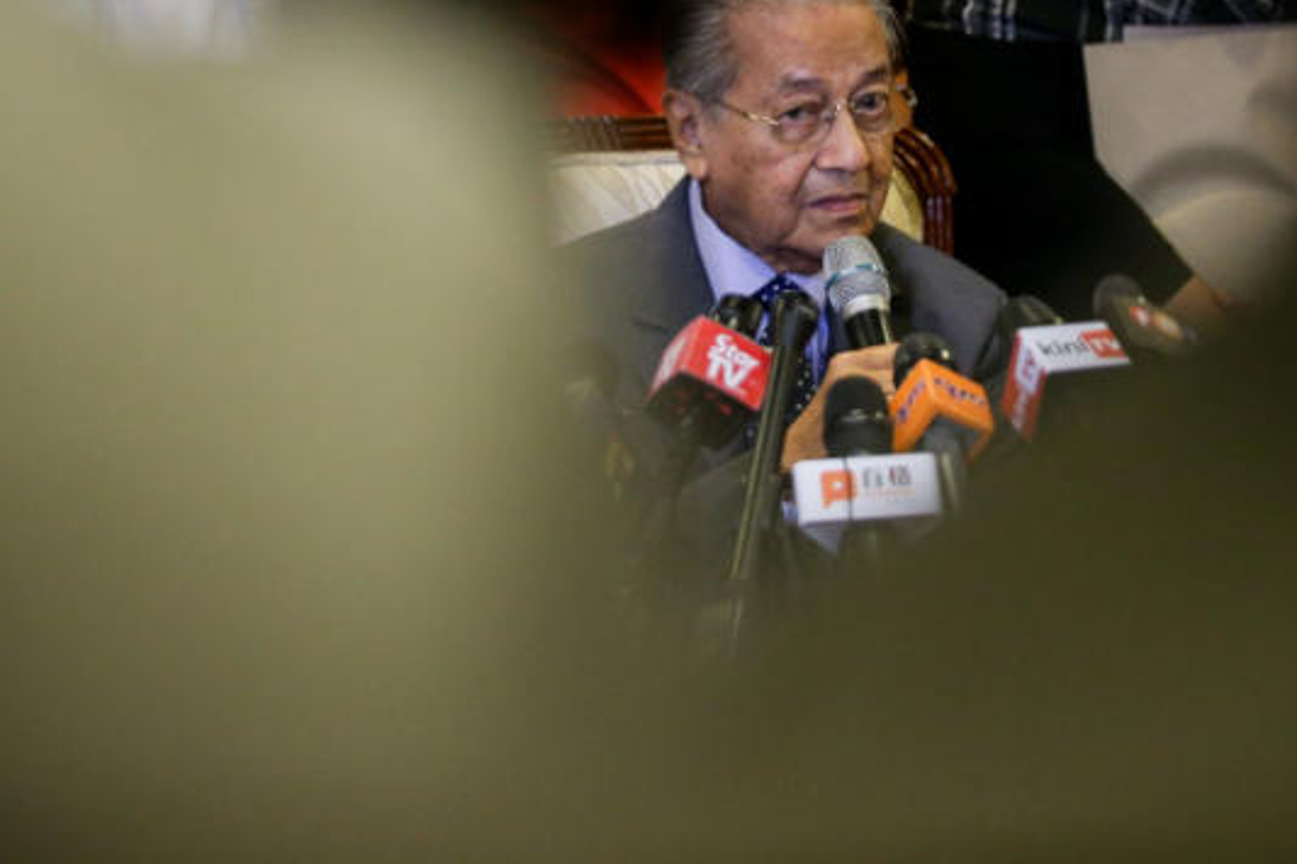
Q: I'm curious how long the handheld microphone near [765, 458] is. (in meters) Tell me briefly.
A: I'd put the handheld microphone near [765, 458] at 0.34 m.
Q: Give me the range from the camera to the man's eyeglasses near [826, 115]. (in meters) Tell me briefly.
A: The depth is 2.85 m.
